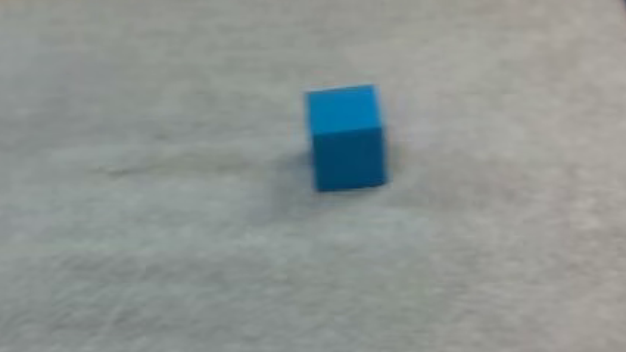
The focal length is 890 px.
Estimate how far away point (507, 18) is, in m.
0.598
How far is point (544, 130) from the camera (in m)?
0.512
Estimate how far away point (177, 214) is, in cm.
50.4
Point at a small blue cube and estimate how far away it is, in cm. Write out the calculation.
Pixel: (346, 130)
Opposite edges: (342, 89), (352, 189)
Size in the image = sqrt((352 - 342)**2 + (189 - 89)**2) = 100 px
Real size ~ 5.5 cm
Depth = focal length * real size / size in the image = 890 * 5.5 / 100 = 49.0 cm
